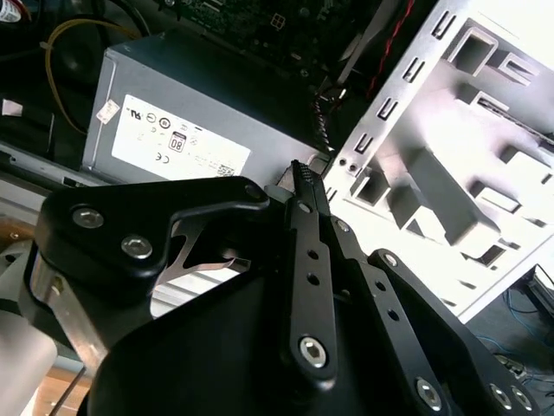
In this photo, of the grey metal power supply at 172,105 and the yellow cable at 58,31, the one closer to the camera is the grey metal power supply.
